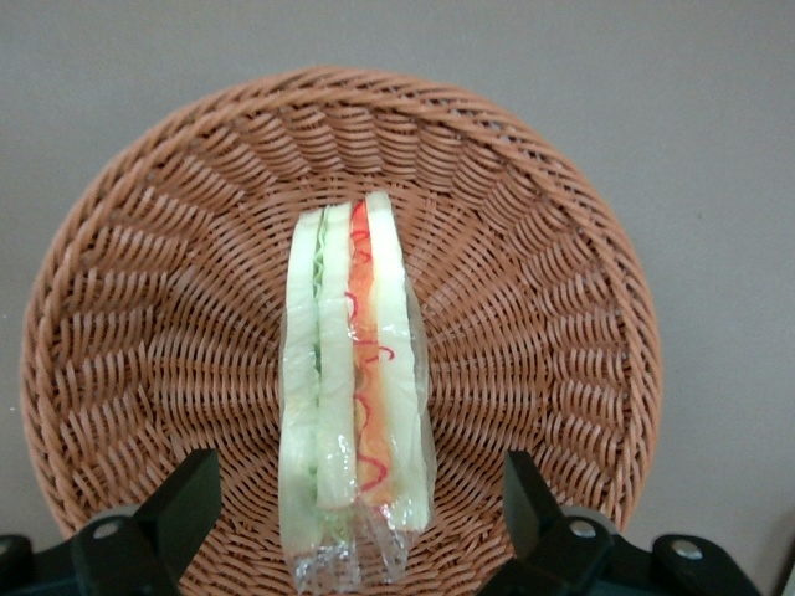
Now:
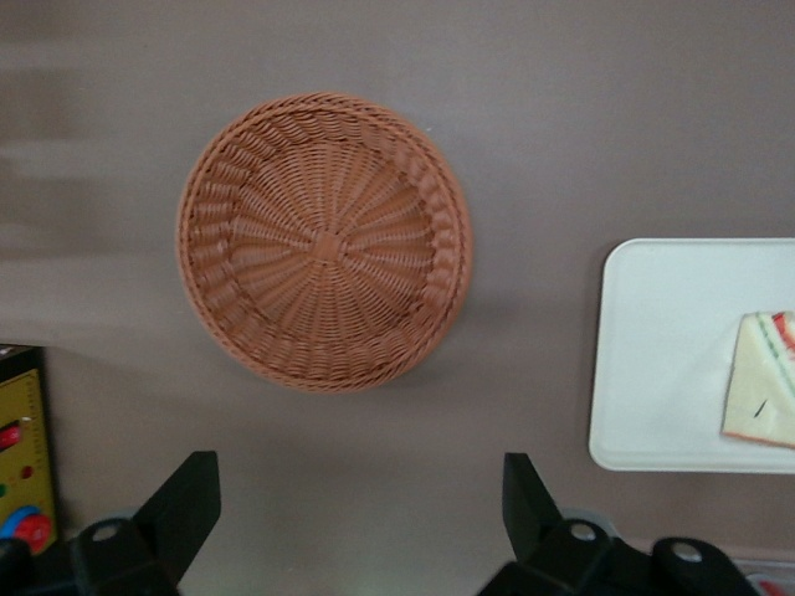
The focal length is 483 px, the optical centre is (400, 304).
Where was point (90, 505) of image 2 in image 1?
out of view
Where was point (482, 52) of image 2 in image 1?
[722, 128]
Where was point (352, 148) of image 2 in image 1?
[455, 214]
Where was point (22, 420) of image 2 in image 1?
out of view
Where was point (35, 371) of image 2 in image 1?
out of view
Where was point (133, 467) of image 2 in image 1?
out of view
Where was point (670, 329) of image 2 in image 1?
out of view
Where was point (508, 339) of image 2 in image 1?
out of view
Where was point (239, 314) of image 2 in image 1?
[129, 459]
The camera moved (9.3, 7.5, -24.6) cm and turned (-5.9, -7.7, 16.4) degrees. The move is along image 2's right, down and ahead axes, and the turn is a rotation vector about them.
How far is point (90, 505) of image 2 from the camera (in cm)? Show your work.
Same point in image 1: out of view, so can't triangulate
Depth by eye ~ 61.1 cm
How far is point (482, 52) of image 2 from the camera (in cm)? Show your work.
Same point in image 1: (722, 128)
Lens distortion: small
With the camera's turn undone = (722, 128) rotated by (5.9, 7.7, -16.4) degrees = (764, -62)
Shift in x = 764 - 482 = 282 px
Pixels from centre = 764 - 400 = 364 px
Depth = (focal length * move right - pixels from centre * move ahead) / shift = (483 * 9.3 - 364 * (-24.6)) / 282 = (4491.9 - (-8954.4)) / 282 = 13446.3 / 282 = 47.7 cm
